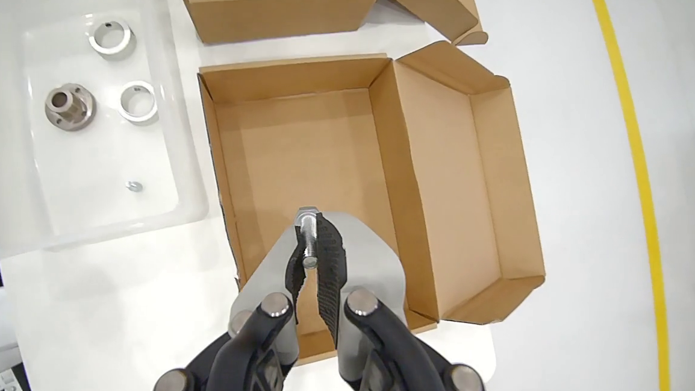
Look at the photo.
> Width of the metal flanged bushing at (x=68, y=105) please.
About 2.2in.
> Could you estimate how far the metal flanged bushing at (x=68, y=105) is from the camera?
About 12.3in.
